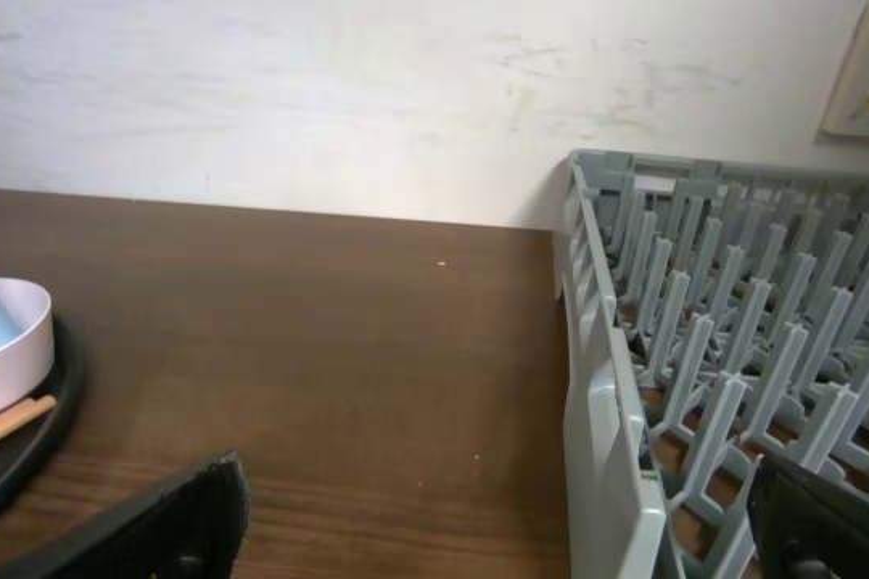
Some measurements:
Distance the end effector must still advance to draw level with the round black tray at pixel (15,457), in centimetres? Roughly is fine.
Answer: 15 centimetres
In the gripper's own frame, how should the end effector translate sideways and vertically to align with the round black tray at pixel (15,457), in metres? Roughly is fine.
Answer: 0.27 metres left, 0.14 metres down
